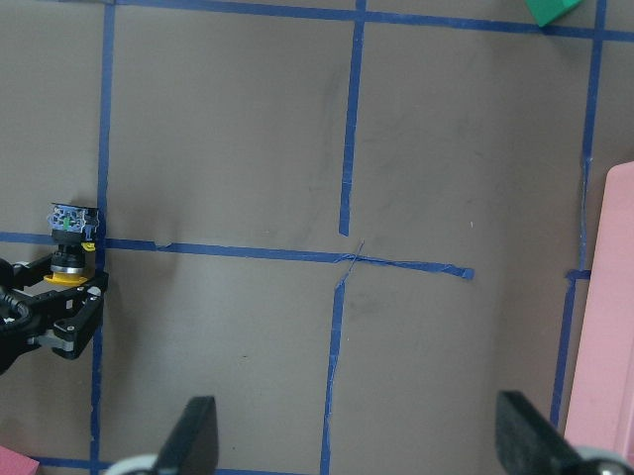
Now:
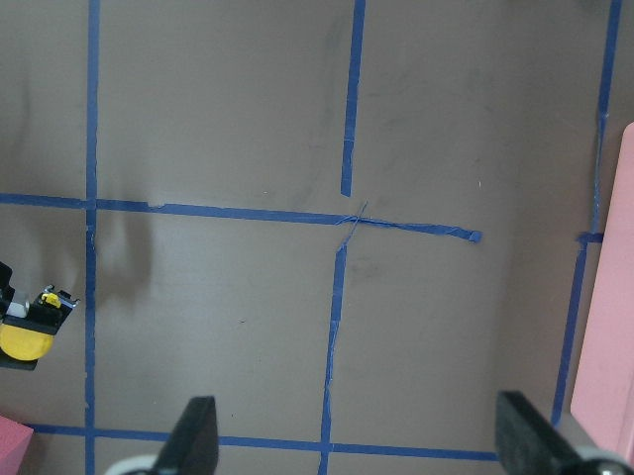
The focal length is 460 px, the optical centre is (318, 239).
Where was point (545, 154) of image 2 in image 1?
[533, 196]
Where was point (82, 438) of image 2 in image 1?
[87, 471]
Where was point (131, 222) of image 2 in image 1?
[138, 260]
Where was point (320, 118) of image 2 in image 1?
[319, 162]
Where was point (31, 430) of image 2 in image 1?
[37, 463]
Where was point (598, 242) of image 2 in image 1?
[586, 279]
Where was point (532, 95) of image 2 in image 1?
[519, 140]
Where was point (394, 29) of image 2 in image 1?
[389, 80]
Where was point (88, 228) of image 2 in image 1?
[97, 266]
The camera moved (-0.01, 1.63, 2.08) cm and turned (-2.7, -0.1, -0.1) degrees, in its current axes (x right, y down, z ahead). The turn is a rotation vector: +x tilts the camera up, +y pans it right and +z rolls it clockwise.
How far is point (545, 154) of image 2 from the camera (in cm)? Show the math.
In image 1: (533, 196)
Lens distortion: small
Corrected for the turn = (533, 196) rotated by (2.7, 0.1, 0.1) degrees = (535, 174)
Disparity in y = 174 - 154 = 20 px
Pixels from centre = 174 - 239 = -65 px
Depth = (focal length × move down - pixels from centre × move ahead) / disparity = (460 × 1.63 - (-65) × 2.08) / 20 = (749.8 - (-135.2)) / 20 = 885 / 20 = 44.2 cm
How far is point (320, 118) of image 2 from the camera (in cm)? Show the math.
In image 1: (319, 162)
Lens distortion: small
Corrected for the turn = (319, 162) rotated by (2.7, 0.1, 0.1) degrees = (320, 140)
Disparity in y = 140 - 118 = 22 px
Pixels from centre = 140 - 239 = -99 px
Depth = (focal length × move down - pixels from centre × move ahead) / disparity = (460 × 1.63 - (-99) × 2.08) / 22 = (749.8 - (-205.92)) / 22 = 955.72 / 22 = 43.4 cm
